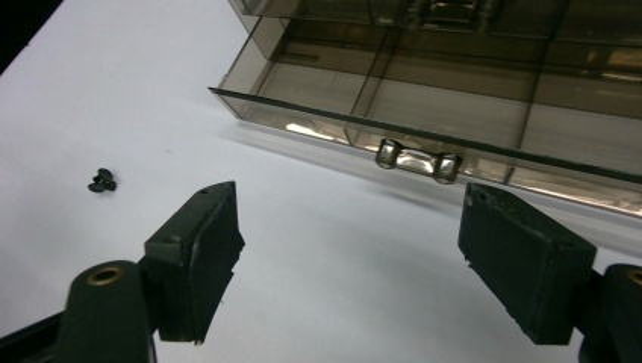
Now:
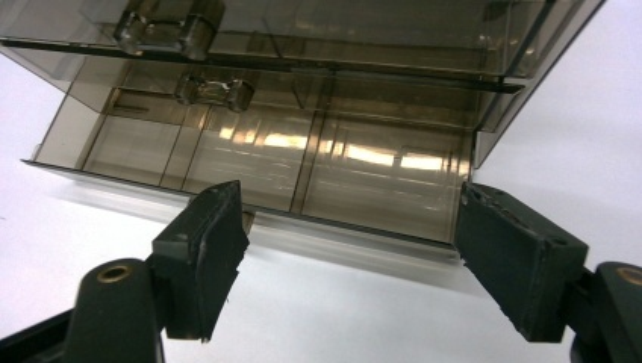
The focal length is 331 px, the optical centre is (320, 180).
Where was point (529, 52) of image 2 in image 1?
out of view
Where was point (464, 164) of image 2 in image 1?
out of view
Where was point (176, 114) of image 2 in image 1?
[349, 62]
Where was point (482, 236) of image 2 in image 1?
on the gripper
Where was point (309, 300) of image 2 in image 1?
hidden
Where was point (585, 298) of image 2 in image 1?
on the gripper
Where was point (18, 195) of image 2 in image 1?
[182, 132]
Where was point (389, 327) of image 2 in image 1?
out of view
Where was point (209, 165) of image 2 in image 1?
[388, 114]
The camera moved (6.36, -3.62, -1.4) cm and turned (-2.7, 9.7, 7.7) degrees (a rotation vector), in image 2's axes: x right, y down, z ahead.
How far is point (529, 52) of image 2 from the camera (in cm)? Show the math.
In image 1: out of view, so can't triangulate
Estimated depth ≈ 8.4 cm
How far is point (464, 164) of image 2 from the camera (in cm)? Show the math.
In image 1: out of view, so can't triangulate
Estimated depth ≈ 15.8 cm
